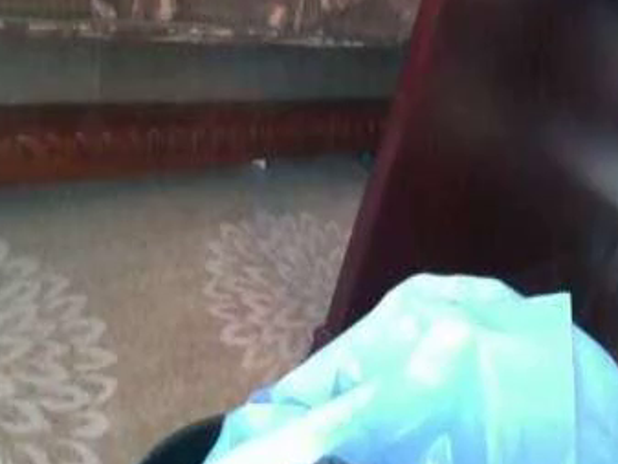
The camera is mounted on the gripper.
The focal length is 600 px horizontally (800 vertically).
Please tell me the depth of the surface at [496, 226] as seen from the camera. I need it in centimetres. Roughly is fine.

Roughly 97cm.

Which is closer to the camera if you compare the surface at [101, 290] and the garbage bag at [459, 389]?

The garbage bag at [459, 389] is nearer.

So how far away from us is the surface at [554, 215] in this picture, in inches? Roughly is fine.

That's 44in.

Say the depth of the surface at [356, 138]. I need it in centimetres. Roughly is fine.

124cm.

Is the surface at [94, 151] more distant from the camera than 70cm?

Yes.

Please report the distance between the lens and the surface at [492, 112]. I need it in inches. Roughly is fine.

It's 32in away.

